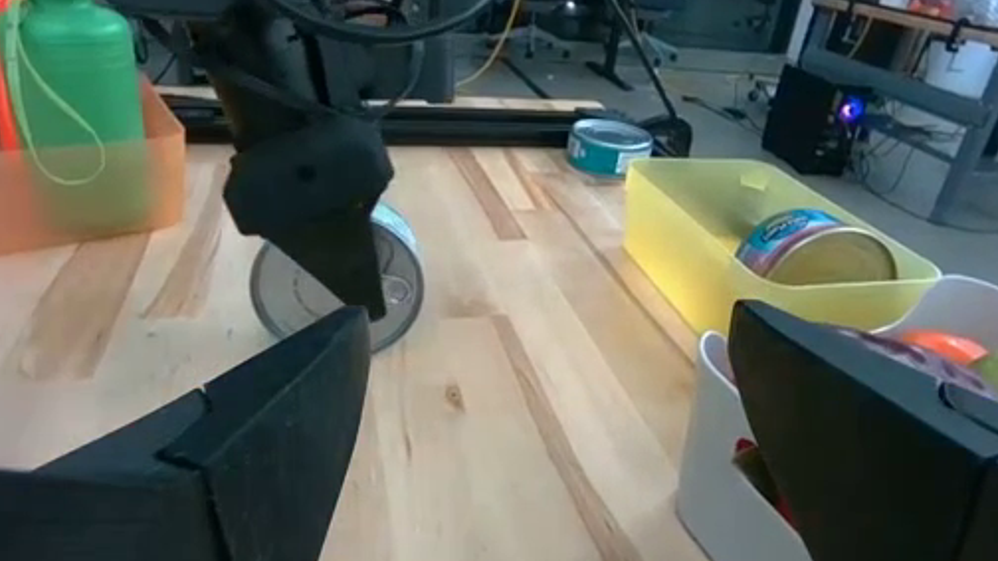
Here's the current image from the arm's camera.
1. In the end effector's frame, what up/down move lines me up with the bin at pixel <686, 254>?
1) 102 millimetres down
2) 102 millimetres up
1
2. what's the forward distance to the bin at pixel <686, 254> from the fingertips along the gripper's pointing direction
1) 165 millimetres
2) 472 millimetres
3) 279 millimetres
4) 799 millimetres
3
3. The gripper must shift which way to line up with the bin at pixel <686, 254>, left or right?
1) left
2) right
2
